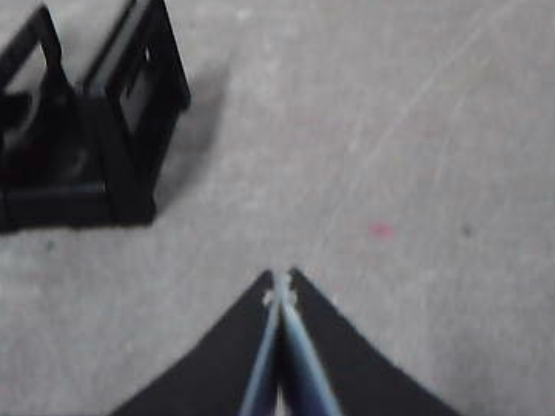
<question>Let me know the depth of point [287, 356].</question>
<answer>Looks like 11.8 centimeters.</answer>
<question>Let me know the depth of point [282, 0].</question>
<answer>Looks like 52.4 centimeters.</answer>
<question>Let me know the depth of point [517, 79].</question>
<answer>Looks like 38.9 centimeters.</answer>
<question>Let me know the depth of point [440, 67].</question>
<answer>Looks like 41.3 centimeters.</answer>
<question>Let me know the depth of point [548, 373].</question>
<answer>Looks like 24.6 centimeters.</answer>
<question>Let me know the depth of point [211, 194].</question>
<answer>Looks like 35.3 centimeters.</answer>
